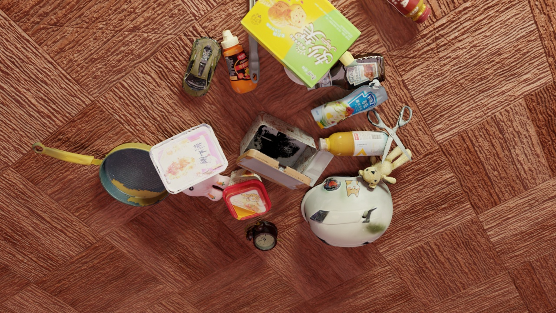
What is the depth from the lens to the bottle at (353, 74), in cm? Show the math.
Opposite edges: (312, 88), (384, 67)
Real size across the view: about 18.7 cm
Size in the image = sqrt((384 - 312)^2 + (88 - 67)^2) = 75 px
Focal length: about 400 px
Depth = focal length * real size / size in the image = 400 * 18.7 / 75 = 99.7 cm
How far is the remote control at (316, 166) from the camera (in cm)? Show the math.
Opposite edges: (331, 153), (309, 185)
Real size across the view: about 11.2 cm
Size in the image = sqrt((331 - 309)^2 + (185 - 153)^2) = 39 px
Depth = focal length * real size / size in the image = 400 * 11.2 / 39 = 114.9 cm
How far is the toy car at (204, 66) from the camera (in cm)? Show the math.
Opposite edges: (210, 37), (193, 96)
Real size across the view: about 14.7 cm
Size in the image = sqrt((210 - 193)^2 + (96 - 37)^2) = 61 px
Depth = focal length * real size / size in the image = 400 * 14.7 / 61 = 96.4 cm
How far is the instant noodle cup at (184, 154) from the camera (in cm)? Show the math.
Opposite edges: (158, 173), (220, 144)
Real size across the view: about 18.0 cm
Size in the image = sqrt((220 - 158)^2 + (173 - 144)^2) = 68 px
Depth = focal length * real size / size in the image = 400 * 18.0 / 68 = 105.9 cm
